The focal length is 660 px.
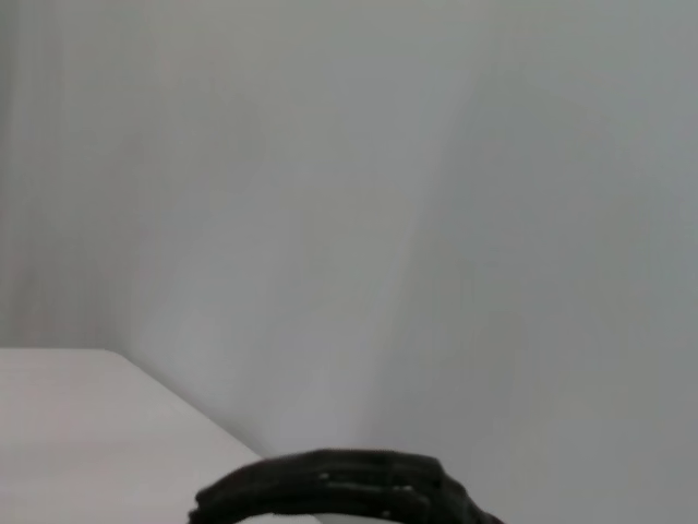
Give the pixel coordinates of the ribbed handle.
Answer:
(338, 489)

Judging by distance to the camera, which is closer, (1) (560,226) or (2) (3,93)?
(1) (560,226)

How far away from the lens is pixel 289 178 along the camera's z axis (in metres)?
0.674

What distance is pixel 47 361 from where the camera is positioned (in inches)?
29.93

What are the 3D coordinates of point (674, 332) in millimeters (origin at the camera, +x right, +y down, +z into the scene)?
(190, 41, 399)

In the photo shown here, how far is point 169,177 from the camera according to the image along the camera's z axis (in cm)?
83.5

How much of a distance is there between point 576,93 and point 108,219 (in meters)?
0.693

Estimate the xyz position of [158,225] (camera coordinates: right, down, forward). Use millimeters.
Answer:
(-251, -49, 842)

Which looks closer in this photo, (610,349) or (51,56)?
(610,349)

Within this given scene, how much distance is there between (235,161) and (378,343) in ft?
0.975

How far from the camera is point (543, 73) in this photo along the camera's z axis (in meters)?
0.481

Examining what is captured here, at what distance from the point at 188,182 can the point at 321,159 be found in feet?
0.771

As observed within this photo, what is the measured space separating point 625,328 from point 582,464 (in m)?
0.093

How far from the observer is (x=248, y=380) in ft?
2.244

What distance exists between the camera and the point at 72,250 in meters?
1.008

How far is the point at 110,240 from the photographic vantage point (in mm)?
928

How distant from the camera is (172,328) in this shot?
2.605ft
